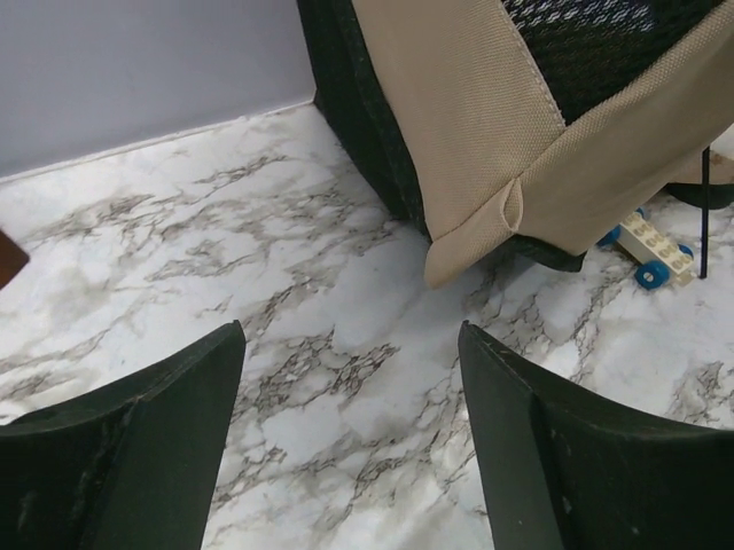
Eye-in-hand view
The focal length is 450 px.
Please estimate the fingertips' distance from the small toy car at (647, 246). Measure in cm.
Answer:
around 41.9 centimeters
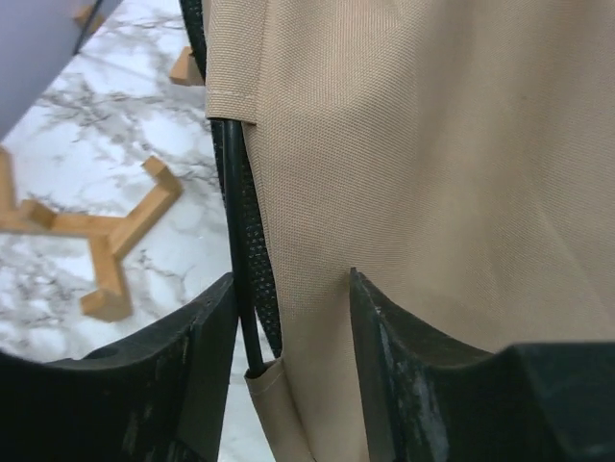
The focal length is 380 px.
Please estimate the fingertips' distance from the black pole at (235, 213). Measure in cm.
Answer:
around 4.3 centimeters
